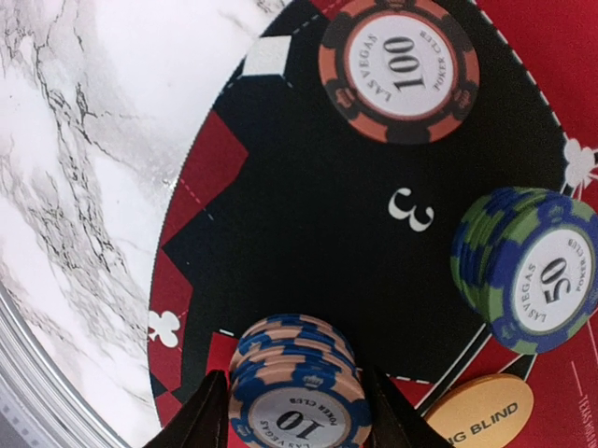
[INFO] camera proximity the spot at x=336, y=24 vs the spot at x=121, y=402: The spot at x=336, y=24
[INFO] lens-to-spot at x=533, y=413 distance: 93 millimeters
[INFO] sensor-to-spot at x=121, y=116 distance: 94 millimeters
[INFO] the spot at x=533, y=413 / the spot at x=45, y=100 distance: 239 millimeters
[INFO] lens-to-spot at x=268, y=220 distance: 92 millimeters
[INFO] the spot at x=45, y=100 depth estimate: 97 millimeters
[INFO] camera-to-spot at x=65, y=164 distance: 100 millimeters
